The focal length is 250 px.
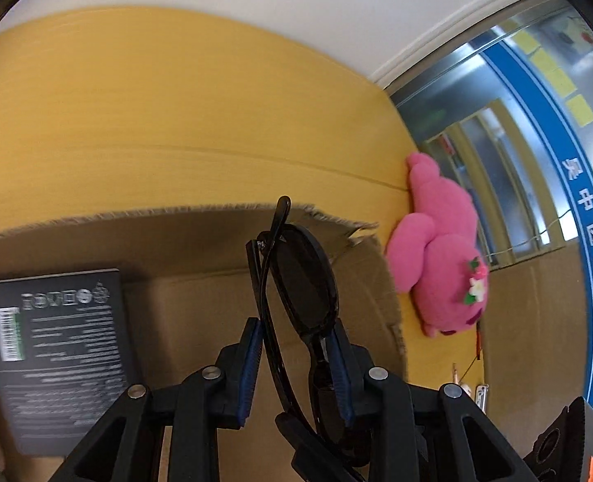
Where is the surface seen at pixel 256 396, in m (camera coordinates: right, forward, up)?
(-0.030, 0.164, -0.118)

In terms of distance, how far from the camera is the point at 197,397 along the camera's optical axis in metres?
0.058

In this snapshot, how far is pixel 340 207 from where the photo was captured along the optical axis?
11.93 inches

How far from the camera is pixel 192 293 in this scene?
165mm

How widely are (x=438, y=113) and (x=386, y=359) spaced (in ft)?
2.344

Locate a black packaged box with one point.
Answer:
[59,346]

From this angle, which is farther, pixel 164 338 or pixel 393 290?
pixel 393 290

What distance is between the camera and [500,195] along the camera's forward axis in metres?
0.472

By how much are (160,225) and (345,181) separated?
26.6 cm

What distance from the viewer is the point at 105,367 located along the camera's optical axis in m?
0.088

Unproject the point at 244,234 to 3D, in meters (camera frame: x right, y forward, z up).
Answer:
(-0.031, 0.149, 0.004)

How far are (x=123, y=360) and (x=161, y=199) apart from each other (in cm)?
12.8

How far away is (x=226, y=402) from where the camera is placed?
0.062m

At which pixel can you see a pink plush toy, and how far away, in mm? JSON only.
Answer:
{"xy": [444, 272], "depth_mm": 270}

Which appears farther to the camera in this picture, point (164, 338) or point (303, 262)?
point (164, 338)

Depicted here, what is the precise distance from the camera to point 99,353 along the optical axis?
0.088 meters

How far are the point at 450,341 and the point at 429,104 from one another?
2.122ft

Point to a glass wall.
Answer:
(543,141)

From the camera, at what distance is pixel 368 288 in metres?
0.187

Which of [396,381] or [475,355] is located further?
[475,355]

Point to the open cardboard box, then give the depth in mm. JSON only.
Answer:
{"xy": [198, 231], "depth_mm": 126}
